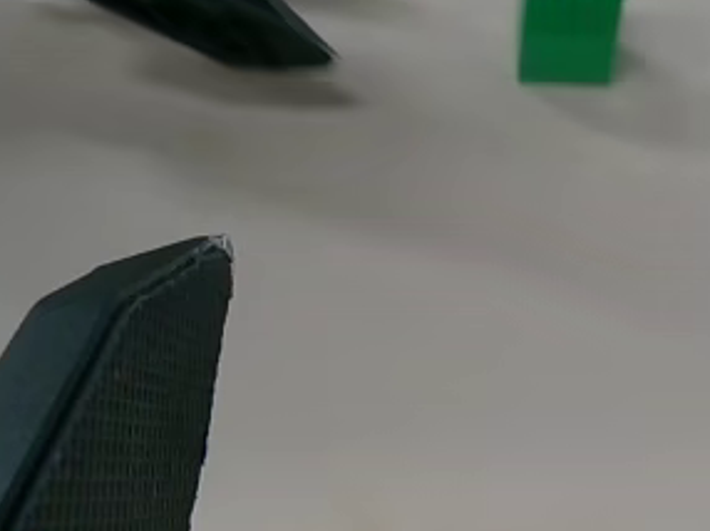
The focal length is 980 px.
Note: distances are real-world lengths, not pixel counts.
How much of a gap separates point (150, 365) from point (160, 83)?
0.234m

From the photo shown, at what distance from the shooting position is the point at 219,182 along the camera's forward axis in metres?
0.272

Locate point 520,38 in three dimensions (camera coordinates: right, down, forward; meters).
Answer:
(0.050, -0.069, 0.292)

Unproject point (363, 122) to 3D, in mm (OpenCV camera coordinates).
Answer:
(3, -42, 288)

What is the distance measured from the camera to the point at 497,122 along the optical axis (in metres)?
0.288

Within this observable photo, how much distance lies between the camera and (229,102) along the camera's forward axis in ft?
0.971

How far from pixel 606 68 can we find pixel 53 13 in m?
0.181

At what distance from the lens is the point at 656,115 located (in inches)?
11.41

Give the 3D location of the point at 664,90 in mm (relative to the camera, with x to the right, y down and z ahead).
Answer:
(97, -55, 298)

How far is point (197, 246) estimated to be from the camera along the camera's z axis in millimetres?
95

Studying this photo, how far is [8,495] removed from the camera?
0.209ft

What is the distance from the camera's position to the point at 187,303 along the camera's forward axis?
3.53 inches

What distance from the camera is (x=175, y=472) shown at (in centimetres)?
8.8

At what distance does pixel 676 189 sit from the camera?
266 millimetres
